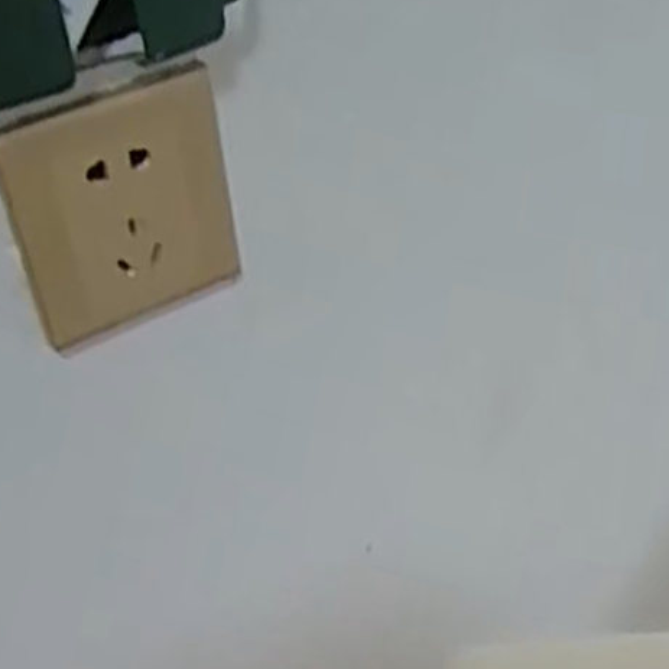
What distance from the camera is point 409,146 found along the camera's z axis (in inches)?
24.56

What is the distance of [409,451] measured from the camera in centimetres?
63.6

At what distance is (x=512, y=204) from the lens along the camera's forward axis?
67.0 centimetres

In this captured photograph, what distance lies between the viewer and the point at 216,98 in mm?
449

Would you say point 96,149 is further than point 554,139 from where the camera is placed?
No

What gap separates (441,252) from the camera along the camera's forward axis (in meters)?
0.657

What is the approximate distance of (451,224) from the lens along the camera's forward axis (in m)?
0.655

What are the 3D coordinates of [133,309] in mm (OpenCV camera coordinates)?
(-80, -9, 463)

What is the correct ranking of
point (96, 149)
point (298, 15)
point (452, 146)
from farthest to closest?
point (452, 146) → point (298, 15) → point (96, 149)

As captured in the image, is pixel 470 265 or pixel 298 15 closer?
pixel 298 15

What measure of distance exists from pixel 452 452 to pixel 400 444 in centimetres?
4.0

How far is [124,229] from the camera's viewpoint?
448mm

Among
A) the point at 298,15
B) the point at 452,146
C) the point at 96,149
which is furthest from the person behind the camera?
the point at 452,146

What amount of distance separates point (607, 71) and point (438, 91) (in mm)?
113

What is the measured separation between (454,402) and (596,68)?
0.202m

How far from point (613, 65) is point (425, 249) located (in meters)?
0.150

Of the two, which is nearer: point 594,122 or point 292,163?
point 292,163

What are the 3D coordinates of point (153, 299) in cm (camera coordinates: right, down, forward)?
(-7.2, -1.3, 46.6)

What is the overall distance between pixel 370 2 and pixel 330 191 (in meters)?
0.093

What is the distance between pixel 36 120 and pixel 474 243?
31.1 centimetres

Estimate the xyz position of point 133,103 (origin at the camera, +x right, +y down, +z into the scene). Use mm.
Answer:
(-72, -82, 430)

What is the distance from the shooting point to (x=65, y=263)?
1.439 ft

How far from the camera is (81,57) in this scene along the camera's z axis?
409 mm
